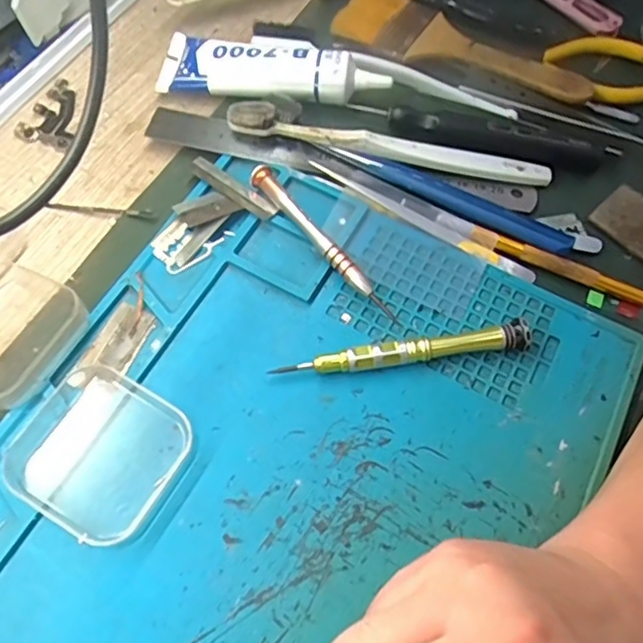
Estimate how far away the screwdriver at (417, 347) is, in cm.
28.3
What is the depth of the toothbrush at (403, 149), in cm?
33.0
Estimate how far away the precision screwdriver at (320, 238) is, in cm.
30.8
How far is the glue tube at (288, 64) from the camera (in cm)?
35.2
